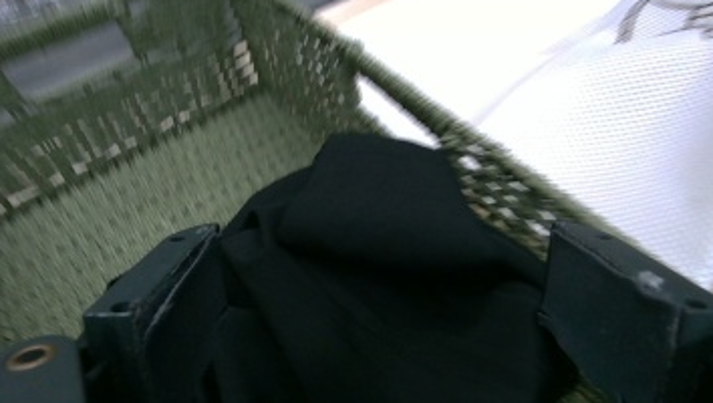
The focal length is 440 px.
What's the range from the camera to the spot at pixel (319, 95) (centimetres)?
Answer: 30.6
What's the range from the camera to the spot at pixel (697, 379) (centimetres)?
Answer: 6.5
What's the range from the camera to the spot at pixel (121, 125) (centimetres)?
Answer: 33.2
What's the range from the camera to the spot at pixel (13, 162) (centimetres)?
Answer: 30.1
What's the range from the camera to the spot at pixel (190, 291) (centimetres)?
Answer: 7.9
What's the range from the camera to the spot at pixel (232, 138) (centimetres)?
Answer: 34.7
